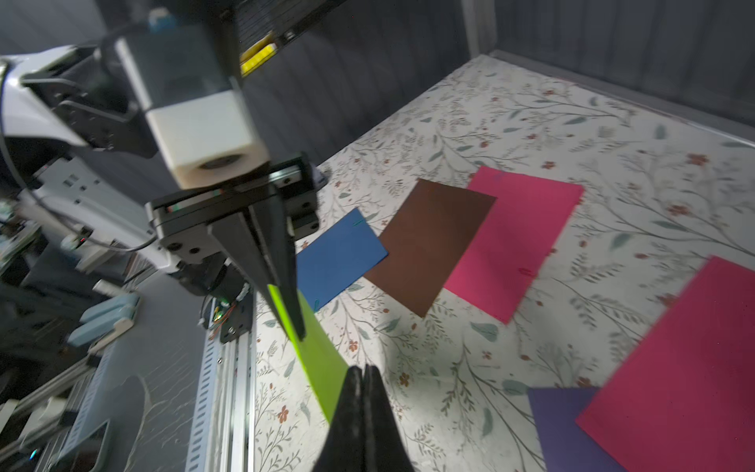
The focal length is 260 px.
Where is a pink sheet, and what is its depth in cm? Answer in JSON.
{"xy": [496, 269], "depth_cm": 34.9}
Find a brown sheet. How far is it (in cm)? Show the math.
Position in the image: (426, 238)
Edge pixels: (390, 295), (456, 187)
Apparent size = sqrt((456 - 390)^2 + (295 - 187)^2) = 127 px
Physical size: about 20.7 cm
Depth = focal length * physical size / apparent size = 260 * 20.7 / 127 = 42.4 cm
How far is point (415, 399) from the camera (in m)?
0.310
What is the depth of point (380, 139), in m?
0.657
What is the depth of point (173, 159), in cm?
9.1
